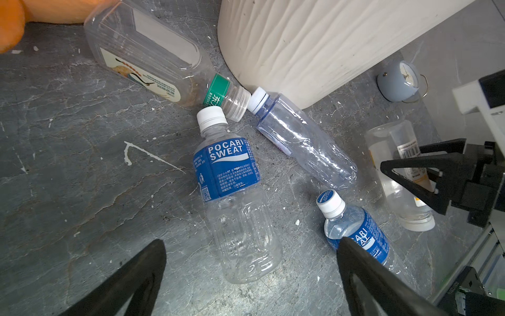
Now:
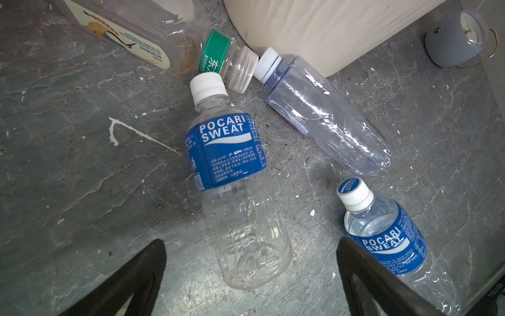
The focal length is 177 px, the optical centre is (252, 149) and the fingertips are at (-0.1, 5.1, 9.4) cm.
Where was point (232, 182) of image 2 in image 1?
[234, 192]
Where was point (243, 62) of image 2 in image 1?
[239, 98]
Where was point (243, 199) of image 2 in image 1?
[243, 206]
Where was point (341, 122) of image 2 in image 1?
[316, 145]
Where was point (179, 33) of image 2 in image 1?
[191, 76]
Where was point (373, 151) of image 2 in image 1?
[342, 168]
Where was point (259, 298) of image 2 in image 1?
[254, 302]
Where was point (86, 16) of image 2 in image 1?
[117, 61]
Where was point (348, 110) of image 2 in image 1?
[321, 135]
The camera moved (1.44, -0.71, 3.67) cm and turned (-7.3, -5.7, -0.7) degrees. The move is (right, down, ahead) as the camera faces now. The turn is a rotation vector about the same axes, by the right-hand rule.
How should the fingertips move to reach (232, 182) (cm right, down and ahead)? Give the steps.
In image 1: (234, 192)
Lens distortion: small
With the camera's turn undone = (234, 192) rotated by (7.3, 5.7, 0.7) degrees = (252, 168)
Parallax in x = 252 − 232 = 20 px
Pixels from centre = 252 − 252 = 0 px
Depth = (focal length × move right − pixels from centre × move ahead) ÷ parallax = (177 × 1.44 − 0 × 3.67) ÷ 20 = (254.88 − 0) ÷ 20 = 254.88 ÷ 20 = 12.7 cm
Right of the camera ≈ -1.5 cm
Down from the camera ≈ 2.2 cm
Offset = (right, down, depth) − fingertips = (-1.5, 2.2, 12.7) − (-0.1, 5.1, 9.4) = (-1.4, -2.9, 3.3) cm
Is that point where the fingertips would close? no
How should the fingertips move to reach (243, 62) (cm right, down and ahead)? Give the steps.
In image 1: (239, 98)
Lens distortion: small
With the camera's turn undone = (239, 98) rotated by (7.3, 5.7, 0.7) degrees = (257, 73)
Parallax in x = 257 − 243 = 14 px
Pixels from centre = 257 − 252 = 5 px
Depth = (focal length × move right − pixels from centre × move ahead) ÷ parallax = (177 × 1.44 − 5 × 3.67) ÷ 14 = (254.88 − 18.35) ÷ 14 = 236.53 ÷ 14 = 16.9 cm
Right of the camera ≈ -0.9 cm
Down from the camera ≈ -7.8 cm
Offset = (right, down, depth) − fingertips = (-0.9, -7.8, 16.9) − (-0.1, 5.1, 9.4) = (-0.8, -12.9, 7.5) cm
Is that point where the fingertips would close? no
